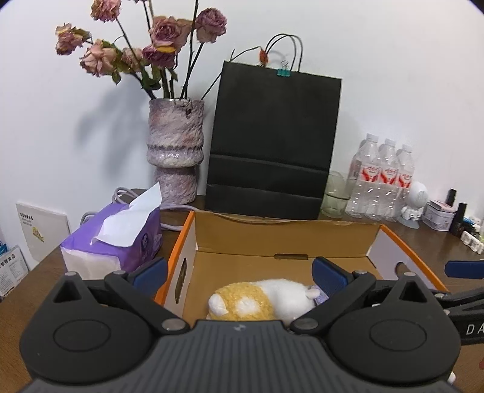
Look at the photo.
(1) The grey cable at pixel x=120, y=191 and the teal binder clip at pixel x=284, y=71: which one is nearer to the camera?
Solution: teal binder clip
